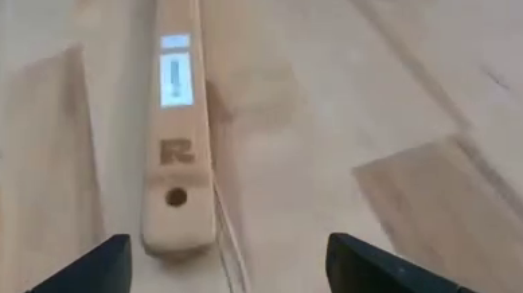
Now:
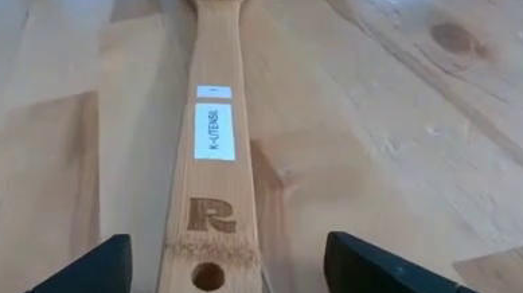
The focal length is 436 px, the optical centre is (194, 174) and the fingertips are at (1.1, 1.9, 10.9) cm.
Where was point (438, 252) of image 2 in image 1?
[343, 161]
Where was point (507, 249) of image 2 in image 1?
[392, 154]
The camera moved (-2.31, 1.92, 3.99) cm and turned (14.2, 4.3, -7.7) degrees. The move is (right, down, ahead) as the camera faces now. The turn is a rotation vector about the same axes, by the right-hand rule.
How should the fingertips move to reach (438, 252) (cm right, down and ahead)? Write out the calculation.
Match in image 1: (343, 161)
Lens distortion: small
Corrected for the turn = (343, 161) rotated by (-14.2, -4.3, 7.7) degrees = (304, 288)
Parallax in x = 304 - 438 = -134 px
Pixels from centre = 304 - 194 = 110 px
Depth = (focal length · move right - pixels from centre · move ahead) / parallax = (436 · (-2.31) - 110 · 3.99) / (-134) = (-1007.16 - 438.9) / (-134) = -1446.06 / (-134) = 10.8 cm
Right of the camera = (x - centre x) · depth / focal length = (438 - 194) · 10.8 / 436 = 6.0 cm
Down from the camera = (y - centre y) · depth / focal length = (252 - 174) · 10.8 / 436 = 1.9 cm
Offset = (right, down, depth) - fingertips = (6.0, 1.9, 10.8) - (1.1, 1.9, 10.9) = (4.9, 0.0, -0.1) cm
If I closed now, would that point be between the fingertips? no
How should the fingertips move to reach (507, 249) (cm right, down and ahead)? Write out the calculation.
Match in image 1: (392, 154)
Lens distortion: small
Corrected for the turn = (392, 154) rotated by (-14.2, -4.3, 7.7) degrees = (352, 287)
Parallax in x = 352 - 507 = -155 px
Pixels from centre = 352 - 194 = 158 px
Depth = (focal length · move right - pixels from centre · move ahead) / parallax = (436 · (-2.31) - 158 · 3.99) / (-155) = (-1007.16 - 630.42) / (-155) = -1637.58 / (-155) = 10.6 cm
Right of the camera = (x - centre x) · depth / focal length = (507 - 194) · 10.6 / 436 = 7.6 cm
Down from the camera = (y - centre y) · depth / focal length = (249 - 174) · 10.6 / 436 = 1.8 cm
Offset = (right, down, depth) - fingertips = (7.6, 1.8, 10.6) - (1.1, 1.9, 10.9) = (6.5, -0.1, -0.3) cm
If I closed now, would that point be between the fingertips? no
